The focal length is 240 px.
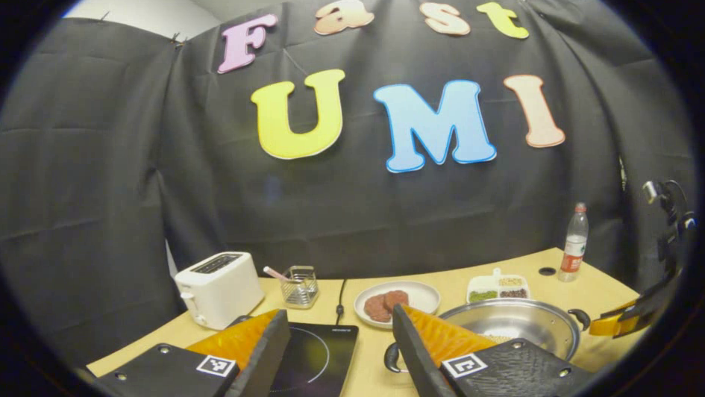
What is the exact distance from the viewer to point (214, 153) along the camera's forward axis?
0.820 m

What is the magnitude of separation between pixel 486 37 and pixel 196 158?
136.9 centimetres

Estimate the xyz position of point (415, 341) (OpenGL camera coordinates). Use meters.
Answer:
(0.034, -0.085, -0.102)

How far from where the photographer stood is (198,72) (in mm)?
838

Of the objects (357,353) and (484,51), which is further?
(484,51)

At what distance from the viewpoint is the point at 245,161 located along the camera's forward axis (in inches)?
31.68

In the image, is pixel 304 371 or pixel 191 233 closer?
pixel 304 371

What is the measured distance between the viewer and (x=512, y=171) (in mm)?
699

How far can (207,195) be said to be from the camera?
32.65 inches

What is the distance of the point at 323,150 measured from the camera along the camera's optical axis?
76.8cm

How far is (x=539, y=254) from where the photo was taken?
60.7 centimetres

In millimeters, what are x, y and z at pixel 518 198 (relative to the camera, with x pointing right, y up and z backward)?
(592, -5, -701)

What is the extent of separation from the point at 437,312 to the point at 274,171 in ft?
2.297

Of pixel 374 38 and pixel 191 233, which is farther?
pixel 191 233

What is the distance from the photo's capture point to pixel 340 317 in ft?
1.740

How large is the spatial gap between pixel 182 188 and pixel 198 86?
0.552 metres

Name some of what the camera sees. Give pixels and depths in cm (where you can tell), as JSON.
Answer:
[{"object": "toaster", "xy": [217, 288], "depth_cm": 45.7}, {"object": "bottle", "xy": [571, 244]}, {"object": "pot", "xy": [514, 321], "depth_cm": 32.0}, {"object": "cooktop", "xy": [303, 382]}, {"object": "small wire basket", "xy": [299, 286]}, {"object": "divided dish", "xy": [498, 286], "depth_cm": 49.0}]

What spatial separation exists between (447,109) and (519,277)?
630 millimetres
